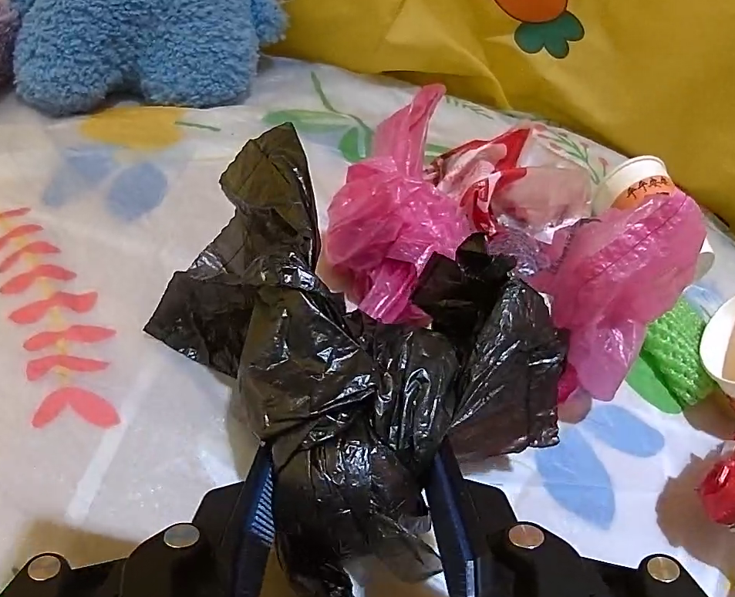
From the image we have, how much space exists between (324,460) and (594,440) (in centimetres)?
13.1

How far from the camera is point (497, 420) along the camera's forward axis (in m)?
0.117

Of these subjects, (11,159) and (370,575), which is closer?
(370,575)

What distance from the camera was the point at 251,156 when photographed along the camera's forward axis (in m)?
0.132

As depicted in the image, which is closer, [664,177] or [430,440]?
[430,440]

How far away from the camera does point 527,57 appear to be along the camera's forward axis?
0.390 metres

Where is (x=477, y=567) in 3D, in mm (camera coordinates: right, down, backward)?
(19, 45, -68)

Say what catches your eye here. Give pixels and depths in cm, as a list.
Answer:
- crumpled black bag [353,383]: 10.2 cm

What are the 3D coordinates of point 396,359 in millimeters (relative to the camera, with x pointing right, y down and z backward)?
(7, 14, -109)

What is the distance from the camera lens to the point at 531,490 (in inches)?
5.82

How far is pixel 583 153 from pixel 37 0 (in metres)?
0.440

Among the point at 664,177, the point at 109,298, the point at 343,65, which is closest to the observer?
the point at 109,298

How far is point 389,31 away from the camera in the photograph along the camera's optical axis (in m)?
0.307

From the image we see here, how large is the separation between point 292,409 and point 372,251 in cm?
8.2

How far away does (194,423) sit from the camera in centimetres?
13.1

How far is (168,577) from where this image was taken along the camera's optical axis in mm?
60

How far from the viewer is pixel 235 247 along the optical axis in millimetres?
126

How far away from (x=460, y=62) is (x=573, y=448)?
33.0cm
